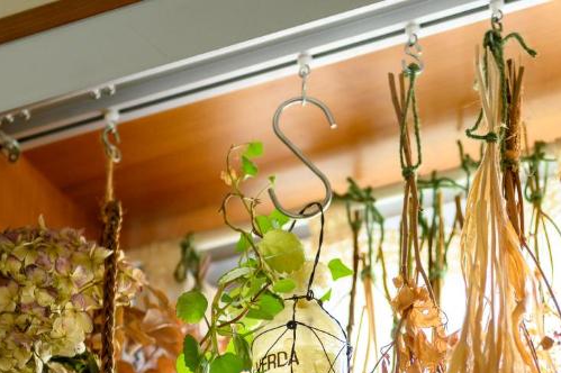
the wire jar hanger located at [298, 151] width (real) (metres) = 0.04
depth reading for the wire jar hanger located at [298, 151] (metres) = 1.28
